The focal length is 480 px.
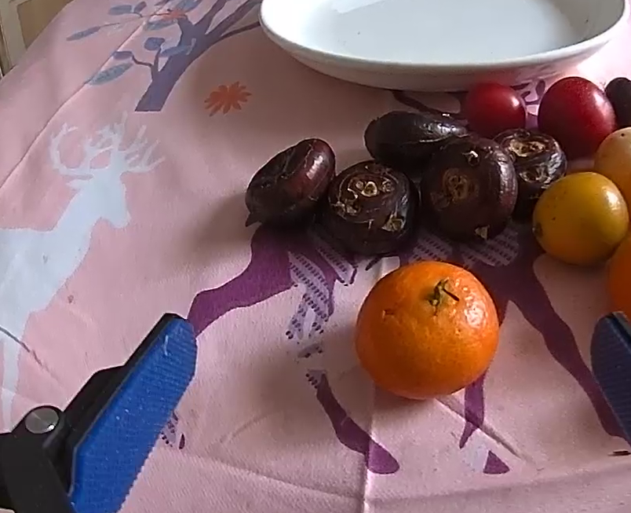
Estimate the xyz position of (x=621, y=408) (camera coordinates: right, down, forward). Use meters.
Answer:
(0.064, 0.036, 0.086)

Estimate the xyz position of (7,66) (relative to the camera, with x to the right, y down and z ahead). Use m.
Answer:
(-0.946, -0.507, 1.146)

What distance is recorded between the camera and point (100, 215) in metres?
0.251

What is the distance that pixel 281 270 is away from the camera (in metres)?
0.206

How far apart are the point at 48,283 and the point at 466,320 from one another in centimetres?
20.4

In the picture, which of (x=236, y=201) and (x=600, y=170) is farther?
(x=236, y=201)

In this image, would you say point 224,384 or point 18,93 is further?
point 18,93

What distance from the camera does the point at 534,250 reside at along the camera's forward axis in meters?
0.183

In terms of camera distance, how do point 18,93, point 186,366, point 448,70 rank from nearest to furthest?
point 186,366 < point 448,70 < point 18,93

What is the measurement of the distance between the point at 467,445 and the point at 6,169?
0.331 metres

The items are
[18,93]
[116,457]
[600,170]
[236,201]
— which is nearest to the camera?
[116,457]

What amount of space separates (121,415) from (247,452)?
8.3cm

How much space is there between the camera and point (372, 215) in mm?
189

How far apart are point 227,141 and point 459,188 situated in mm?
145

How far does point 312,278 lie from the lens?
20.0 cm

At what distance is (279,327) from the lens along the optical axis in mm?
188

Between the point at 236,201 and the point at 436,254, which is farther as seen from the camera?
the point at 236,201

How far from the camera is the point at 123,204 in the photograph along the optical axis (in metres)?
0.254

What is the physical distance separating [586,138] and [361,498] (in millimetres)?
176

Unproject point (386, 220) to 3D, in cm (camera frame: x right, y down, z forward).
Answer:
(2.8, -1.4, 18.8)

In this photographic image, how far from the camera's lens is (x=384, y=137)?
0.672ft

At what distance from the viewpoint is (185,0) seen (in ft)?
1.466

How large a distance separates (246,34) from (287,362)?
27.8 centimetres
